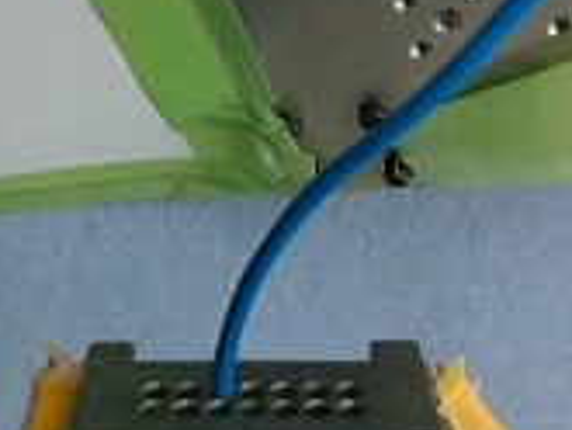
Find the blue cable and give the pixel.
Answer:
(310, 202)

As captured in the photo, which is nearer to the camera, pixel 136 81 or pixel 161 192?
pixel 136 81

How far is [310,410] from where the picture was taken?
11.6cm

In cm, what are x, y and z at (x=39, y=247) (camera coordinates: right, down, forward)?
(-10.9, 1.5, 45.8)

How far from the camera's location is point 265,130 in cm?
36.1

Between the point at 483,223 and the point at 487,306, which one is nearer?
the point at 483,223

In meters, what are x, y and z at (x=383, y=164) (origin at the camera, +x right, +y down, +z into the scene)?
(0.034, -0.018, 0.372)

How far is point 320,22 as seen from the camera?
0.32 meters

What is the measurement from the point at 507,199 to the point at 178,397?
0.33 m

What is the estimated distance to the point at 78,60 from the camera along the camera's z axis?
351 mm

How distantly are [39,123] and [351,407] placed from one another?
291mm

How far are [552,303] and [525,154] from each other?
0.15 meters

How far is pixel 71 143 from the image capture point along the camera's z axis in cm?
39.3

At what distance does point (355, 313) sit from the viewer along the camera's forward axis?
1.580 ft

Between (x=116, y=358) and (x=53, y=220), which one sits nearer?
(x=116, y=358)

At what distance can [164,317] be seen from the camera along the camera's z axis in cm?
48.2

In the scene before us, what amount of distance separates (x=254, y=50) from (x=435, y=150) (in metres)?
0.07

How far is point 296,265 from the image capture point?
1.511 feet
